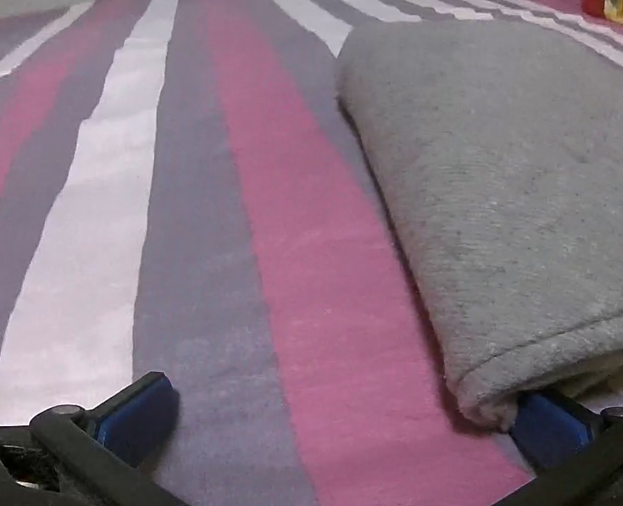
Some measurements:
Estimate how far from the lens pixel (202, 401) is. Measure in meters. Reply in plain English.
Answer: 0.132m from the camera.
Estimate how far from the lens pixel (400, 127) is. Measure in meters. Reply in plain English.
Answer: 0.203m from the camera.
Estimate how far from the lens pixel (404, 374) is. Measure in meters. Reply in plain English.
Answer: 0.139m from the camera.
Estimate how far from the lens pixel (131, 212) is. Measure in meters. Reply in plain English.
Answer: 0.210m from the camera.
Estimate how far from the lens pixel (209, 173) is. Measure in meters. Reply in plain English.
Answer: 0.236m from the camera.
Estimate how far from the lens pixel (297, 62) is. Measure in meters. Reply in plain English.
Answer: 0.392m from the camera.
